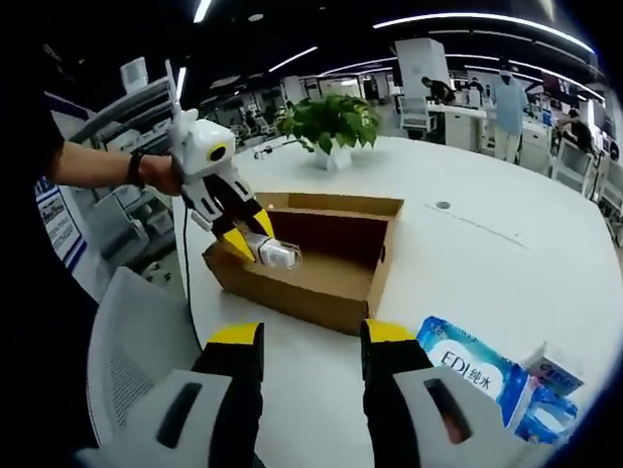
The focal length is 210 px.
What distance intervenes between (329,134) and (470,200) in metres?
0.470

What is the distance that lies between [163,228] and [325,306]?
9.020 feet

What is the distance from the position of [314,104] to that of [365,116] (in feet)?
0.615

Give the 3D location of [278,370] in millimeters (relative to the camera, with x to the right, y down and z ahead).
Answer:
(-44, 185, 243)

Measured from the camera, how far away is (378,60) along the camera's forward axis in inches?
164.41

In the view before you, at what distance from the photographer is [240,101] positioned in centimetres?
497.4

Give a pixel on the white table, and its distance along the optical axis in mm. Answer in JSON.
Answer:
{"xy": [492, 254], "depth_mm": 298}

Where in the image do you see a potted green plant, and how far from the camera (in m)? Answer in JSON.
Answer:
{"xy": [331, 122], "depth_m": 0.638}

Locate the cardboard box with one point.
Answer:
(321, 284)

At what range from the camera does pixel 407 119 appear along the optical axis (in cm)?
265.4

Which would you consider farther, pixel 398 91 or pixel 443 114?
pixel 398 91

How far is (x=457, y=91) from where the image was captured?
322.7 cm

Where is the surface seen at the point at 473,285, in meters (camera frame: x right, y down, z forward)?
(0.265, 0.086, 0.267)

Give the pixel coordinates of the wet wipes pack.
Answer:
(472, 370)

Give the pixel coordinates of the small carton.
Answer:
(553, 377)

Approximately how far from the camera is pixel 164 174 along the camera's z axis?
0.233 m

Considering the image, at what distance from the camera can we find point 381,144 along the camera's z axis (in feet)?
3.166

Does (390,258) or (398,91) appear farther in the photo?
(398,91)

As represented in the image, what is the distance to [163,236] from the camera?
86.32 inches

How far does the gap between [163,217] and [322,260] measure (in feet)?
8.651

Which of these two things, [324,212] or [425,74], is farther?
[425,74]

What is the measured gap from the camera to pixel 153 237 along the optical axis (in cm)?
214.1

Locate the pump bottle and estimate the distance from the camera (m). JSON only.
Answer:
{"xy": [276, 255], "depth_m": 0.230}
